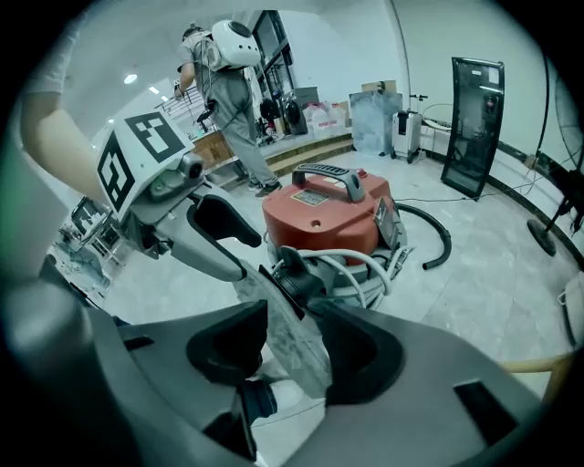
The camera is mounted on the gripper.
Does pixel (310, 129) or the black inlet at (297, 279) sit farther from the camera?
pixel (310, 129)

